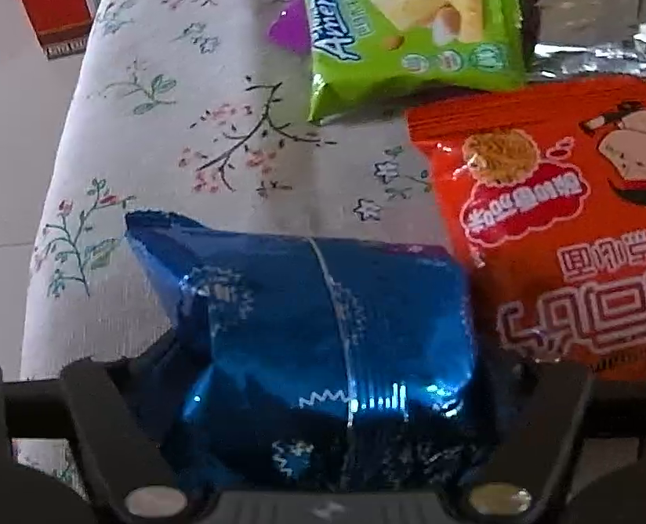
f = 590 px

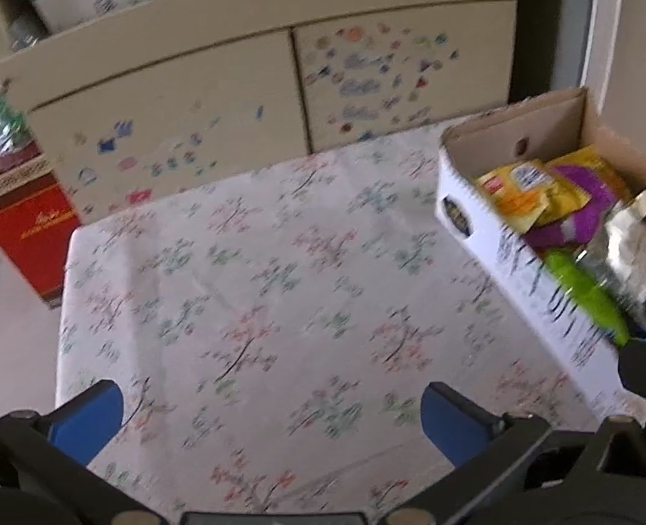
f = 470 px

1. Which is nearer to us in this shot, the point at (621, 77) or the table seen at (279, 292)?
It looks like the table seen at (279, 292) is nearer.
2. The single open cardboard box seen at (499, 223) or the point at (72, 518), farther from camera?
The single open cardboard box seen at (499, 223) is deeper.
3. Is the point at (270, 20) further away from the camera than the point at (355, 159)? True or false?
false
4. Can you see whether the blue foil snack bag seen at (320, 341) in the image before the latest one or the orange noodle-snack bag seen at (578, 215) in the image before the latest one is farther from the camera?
The orange noodle-snack bag, I'd say.
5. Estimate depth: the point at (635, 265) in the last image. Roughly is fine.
10 in or so.
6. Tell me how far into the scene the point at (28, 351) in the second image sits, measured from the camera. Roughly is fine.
Around 28 in.
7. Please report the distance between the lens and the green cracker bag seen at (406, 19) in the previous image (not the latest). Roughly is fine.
About 8 in from the camera.
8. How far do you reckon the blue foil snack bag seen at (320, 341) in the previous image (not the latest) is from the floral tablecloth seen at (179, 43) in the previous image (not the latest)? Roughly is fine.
7 in
